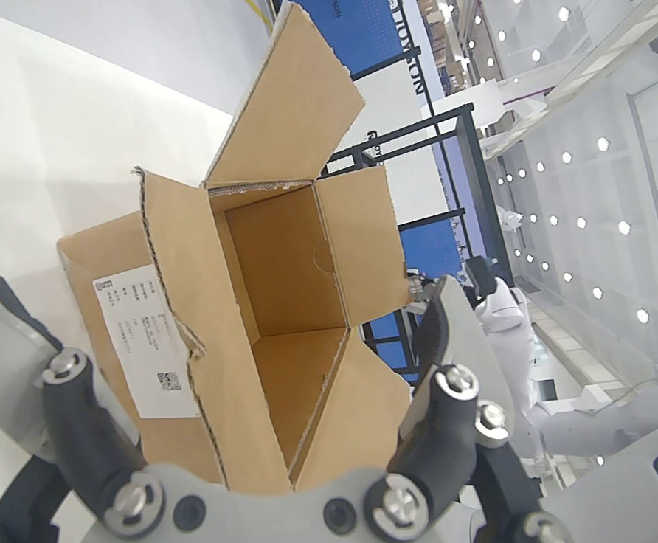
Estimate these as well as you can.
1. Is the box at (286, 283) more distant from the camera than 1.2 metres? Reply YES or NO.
NO
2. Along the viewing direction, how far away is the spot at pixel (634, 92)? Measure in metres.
about 4.39 metres
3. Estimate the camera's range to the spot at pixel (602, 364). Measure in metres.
about 5.40 metres
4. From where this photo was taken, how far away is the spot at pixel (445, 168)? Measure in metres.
about 3.06 metres
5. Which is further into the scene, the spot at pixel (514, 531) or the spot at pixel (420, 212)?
the spot at pixel (420, 212)
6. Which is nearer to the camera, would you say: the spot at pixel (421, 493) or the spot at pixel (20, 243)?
the spot at pixel (421, 493)
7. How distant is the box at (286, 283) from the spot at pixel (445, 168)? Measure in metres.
about 2.84 metres
